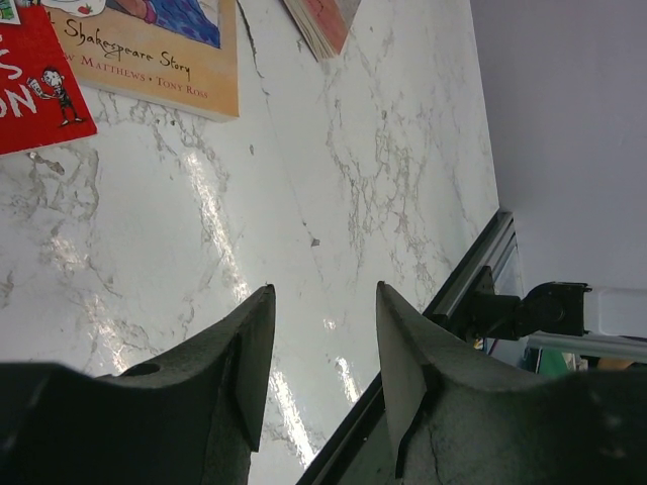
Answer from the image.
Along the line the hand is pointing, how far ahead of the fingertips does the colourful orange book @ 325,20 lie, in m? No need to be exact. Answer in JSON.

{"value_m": 0.24}

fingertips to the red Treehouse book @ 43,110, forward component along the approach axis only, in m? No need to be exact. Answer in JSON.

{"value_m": 0.05}

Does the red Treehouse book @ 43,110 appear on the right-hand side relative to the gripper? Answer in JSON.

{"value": false}

